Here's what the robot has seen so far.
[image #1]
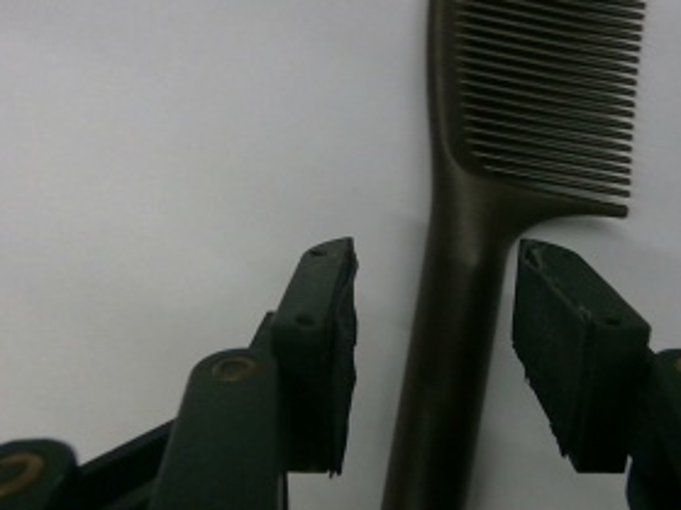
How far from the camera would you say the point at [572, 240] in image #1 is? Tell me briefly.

Its depth is about 0.122 m.

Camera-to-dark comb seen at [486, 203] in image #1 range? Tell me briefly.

0.103 m, roughly.

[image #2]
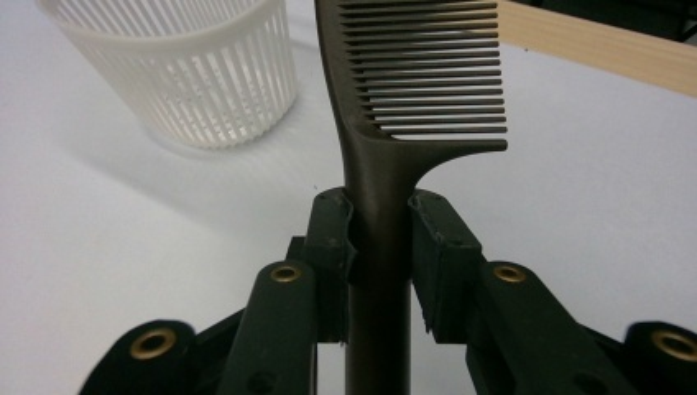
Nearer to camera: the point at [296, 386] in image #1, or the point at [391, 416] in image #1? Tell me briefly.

The point at [296, 386] in image #1 is nearer.

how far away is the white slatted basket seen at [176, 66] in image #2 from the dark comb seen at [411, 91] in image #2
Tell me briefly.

Roughly 0.147 m.

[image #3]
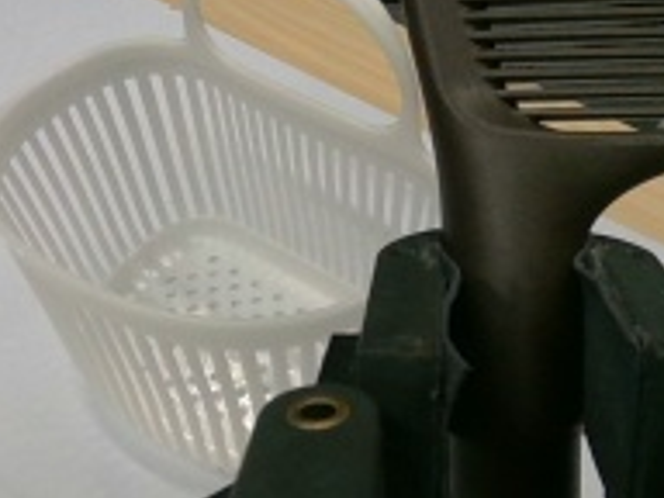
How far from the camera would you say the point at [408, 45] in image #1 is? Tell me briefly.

I'd say 0.125 m.

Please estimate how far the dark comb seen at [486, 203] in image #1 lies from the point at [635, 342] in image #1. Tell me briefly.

Around 0.044 m, point to point.

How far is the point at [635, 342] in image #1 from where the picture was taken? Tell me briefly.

Somewhere near 0.066 m.

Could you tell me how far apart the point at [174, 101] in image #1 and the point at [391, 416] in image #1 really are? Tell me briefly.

0.092 m or so.

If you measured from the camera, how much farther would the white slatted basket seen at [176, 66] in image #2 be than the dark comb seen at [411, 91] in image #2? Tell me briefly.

0.098 m behind.

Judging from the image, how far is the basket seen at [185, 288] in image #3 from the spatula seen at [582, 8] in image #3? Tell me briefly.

That's roughly 0.244 m.

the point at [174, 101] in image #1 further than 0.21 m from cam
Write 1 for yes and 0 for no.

0

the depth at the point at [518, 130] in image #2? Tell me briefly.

Roughly 0.247 m from the viewpoint.

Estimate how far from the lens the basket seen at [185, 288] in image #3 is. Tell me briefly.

0.306 m, roughly.

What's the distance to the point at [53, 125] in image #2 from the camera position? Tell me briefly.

0.272 m.

